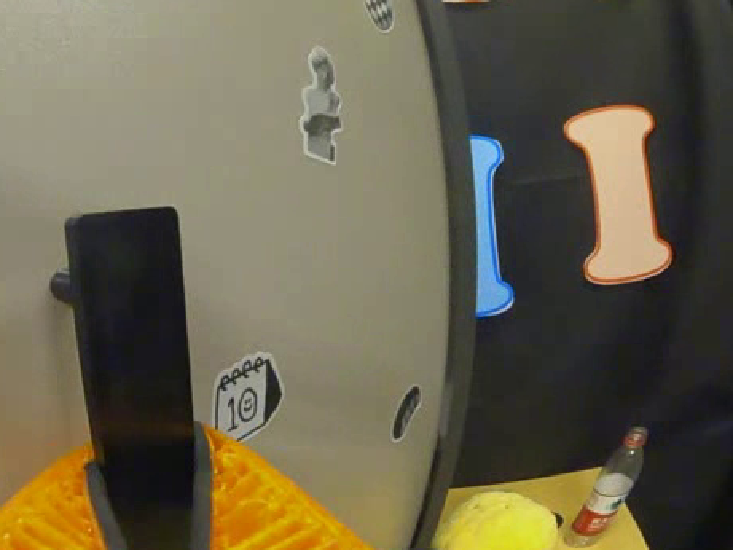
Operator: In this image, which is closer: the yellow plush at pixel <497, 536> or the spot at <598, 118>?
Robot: the yellow plush at pixel <497, 536>
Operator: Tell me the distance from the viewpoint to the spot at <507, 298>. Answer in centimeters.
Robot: 83.3cm
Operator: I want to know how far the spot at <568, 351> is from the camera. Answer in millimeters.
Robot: 835mm
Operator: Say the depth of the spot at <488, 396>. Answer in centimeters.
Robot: 86.1cm
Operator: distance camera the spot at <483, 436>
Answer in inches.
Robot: 34.3in
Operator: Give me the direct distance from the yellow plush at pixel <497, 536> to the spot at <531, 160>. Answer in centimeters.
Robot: 60.4cm
